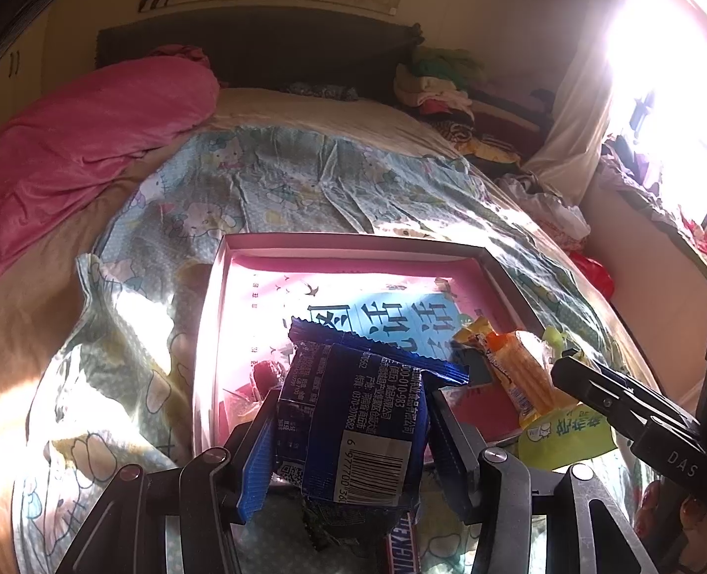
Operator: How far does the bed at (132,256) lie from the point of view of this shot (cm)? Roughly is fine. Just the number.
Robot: 27
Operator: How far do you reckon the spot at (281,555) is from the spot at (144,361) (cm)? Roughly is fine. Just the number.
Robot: 16
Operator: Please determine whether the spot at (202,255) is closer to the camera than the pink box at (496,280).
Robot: Yep.
